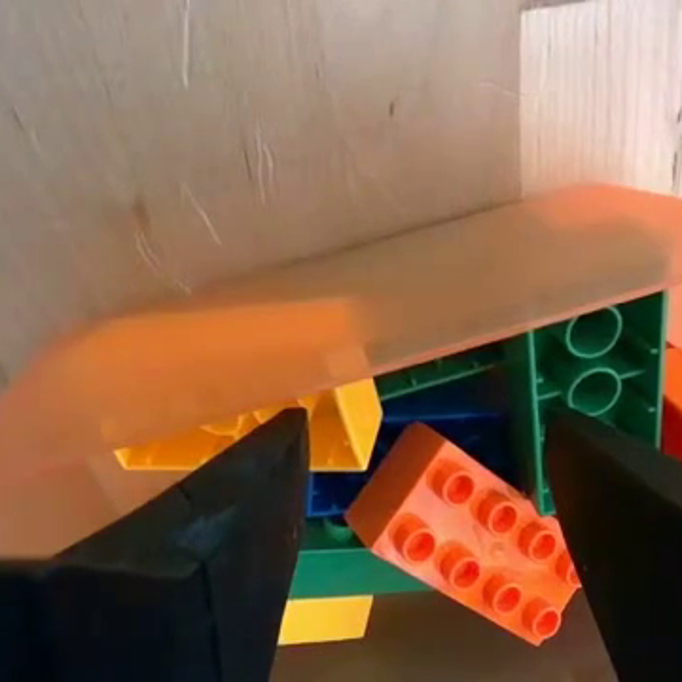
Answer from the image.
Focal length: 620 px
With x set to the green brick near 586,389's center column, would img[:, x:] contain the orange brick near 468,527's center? no
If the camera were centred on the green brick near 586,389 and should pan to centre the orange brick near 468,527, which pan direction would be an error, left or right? right
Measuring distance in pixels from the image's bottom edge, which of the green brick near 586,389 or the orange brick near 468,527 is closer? the orange brick
